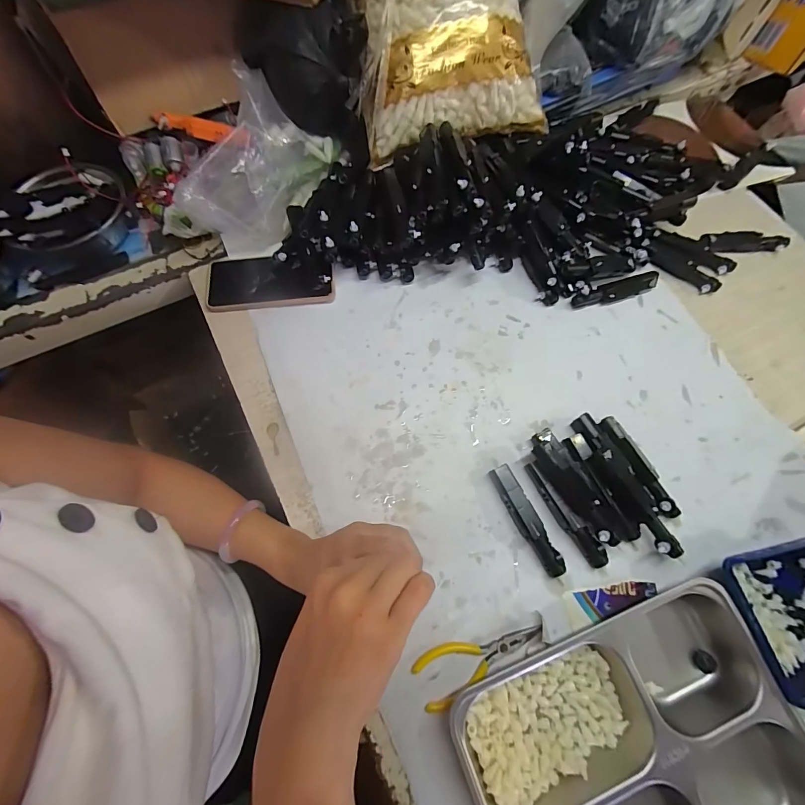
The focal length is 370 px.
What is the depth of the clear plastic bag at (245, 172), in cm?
47.8
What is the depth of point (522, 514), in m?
0.382
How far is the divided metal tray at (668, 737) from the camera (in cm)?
30.1
